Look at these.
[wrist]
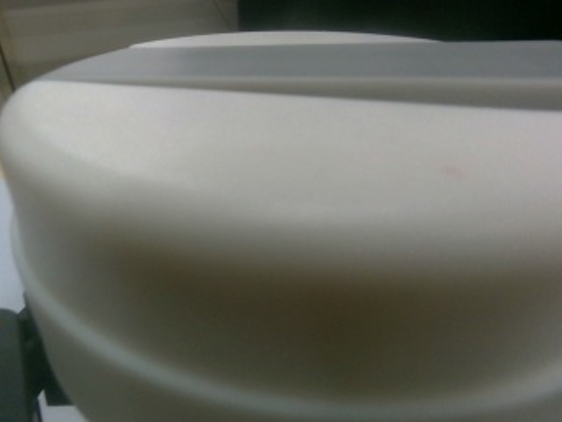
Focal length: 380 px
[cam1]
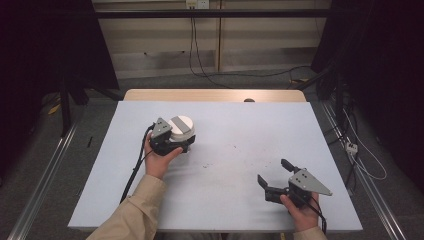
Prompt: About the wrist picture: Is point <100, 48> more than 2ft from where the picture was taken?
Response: yep

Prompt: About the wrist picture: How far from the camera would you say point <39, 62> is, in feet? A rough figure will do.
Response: 4

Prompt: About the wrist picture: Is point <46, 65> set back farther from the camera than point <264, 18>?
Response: nope

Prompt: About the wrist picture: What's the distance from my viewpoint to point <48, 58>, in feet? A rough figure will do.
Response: 4

